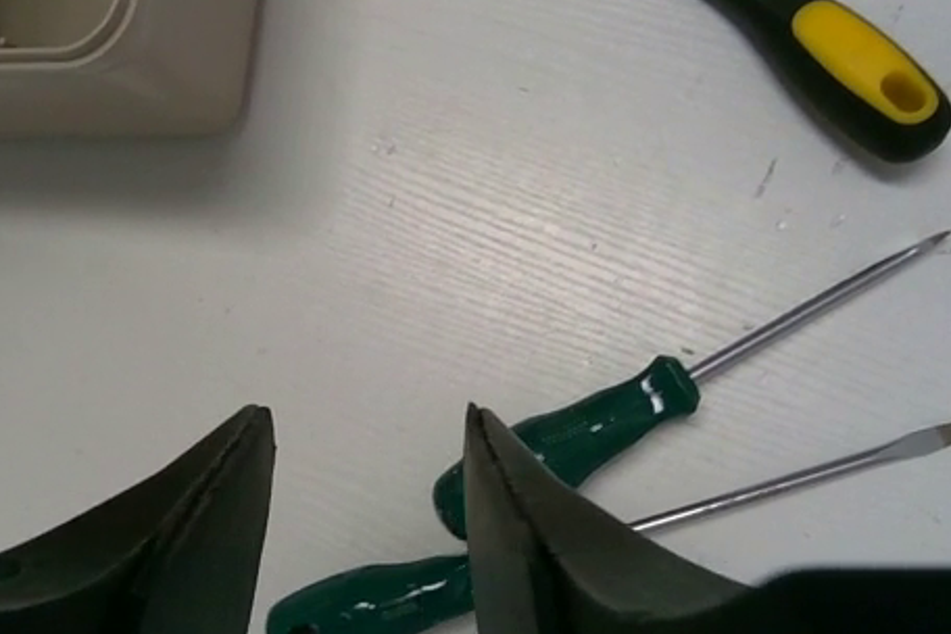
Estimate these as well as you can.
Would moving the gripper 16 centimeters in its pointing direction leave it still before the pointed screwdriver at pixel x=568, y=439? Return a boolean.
false
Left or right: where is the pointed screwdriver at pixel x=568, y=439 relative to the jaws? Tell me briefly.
Should be right.
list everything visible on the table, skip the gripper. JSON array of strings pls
["green-handled screwdriver with pointed-looking tip", "green-handled screwdriver with flat tip", "black and yellow tool handle", "beige plastic-looking container"]
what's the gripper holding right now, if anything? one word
Nothing
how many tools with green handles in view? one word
Two
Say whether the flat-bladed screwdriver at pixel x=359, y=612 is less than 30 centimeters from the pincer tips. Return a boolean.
true
